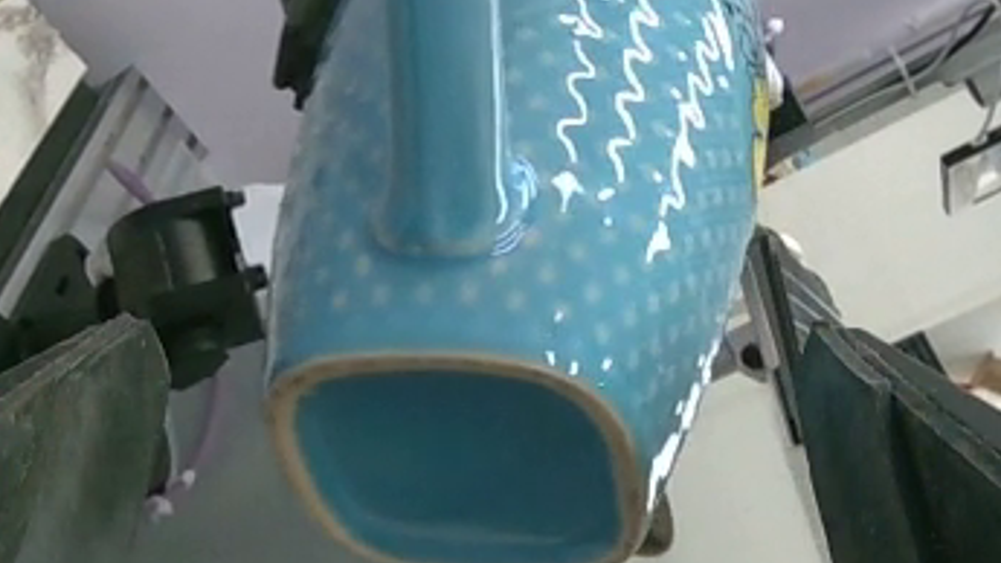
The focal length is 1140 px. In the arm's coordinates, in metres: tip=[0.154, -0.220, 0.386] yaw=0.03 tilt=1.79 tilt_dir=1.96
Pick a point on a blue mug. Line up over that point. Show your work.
Blue mug: pixel (523, 198)
Going straight down, the gripper lands at: (477, 349)
Error right in the image ≈ -0.015 m (as if seen from straight overhead; perspective puts the point's pixel right of the landing spot)
Error up in the image ≈ 0.003 m
Image right, in the arm's axes = (cos(yaw), sin(yaw)) = (cos(0.03), sin(0.03)) = (1.000, 0.030)
Image up, in the arm's axes = (-sin(yaw), cos(yaw)) = (-0.030, 1.000)
Move = error right * image right + error up * image up = -0.015 * (1.000, 0.030) + 0.003 * (-0.030, 1.000) = (-0.015, 0.003) m
Target = tip + move = (0.154, -0.220) + (-0.015, 0.003) = (0.139, -0.217) m
Length of the move = sqrt((-0.015)^2 + 0.003^2) = 0.015 m
Lined up before the move (within 0.02 m)? 0.015 < 0.02, so yes
